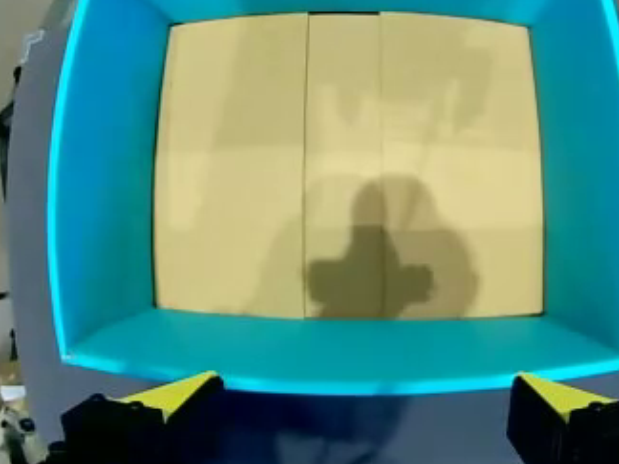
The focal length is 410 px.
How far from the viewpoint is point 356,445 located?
34.4 cm

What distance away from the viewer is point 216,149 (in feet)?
1.158

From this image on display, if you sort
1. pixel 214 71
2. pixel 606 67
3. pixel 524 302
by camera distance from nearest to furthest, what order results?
pixel 606 67, pixel 524 302, pixel 214 71

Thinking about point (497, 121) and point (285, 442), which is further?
point (285, 442)

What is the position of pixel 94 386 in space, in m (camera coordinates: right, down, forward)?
(-0.245, 0.169, 0.383)

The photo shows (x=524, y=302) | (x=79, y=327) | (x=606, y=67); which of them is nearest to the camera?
(x=606, y=67)

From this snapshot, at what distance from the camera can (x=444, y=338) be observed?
0.885ft

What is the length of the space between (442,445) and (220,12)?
0.465 meters

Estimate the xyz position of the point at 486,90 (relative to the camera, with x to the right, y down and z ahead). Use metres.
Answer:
(0.154, -0.127, 0.319)

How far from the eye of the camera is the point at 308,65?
1.118 feet

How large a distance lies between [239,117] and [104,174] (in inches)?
5.14

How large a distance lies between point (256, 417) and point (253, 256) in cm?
15.4

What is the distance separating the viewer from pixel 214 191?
0.354m

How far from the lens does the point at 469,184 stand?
12.75 inches

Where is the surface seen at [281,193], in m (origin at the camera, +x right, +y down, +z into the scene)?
(-0.024, -0.033, 0.346)

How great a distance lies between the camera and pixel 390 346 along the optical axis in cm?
26.1

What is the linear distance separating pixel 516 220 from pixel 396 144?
0.411 feet

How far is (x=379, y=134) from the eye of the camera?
334mm

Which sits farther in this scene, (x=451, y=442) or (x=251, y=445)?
(x=251, y=445)

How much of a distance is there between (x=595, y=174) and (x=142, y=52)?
381 mm

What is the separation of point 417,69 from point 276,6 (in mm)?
143

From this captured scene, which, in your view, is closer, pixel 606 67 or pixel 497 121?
pixel 606 67

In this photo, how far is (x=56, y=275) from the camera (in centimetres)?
23.0
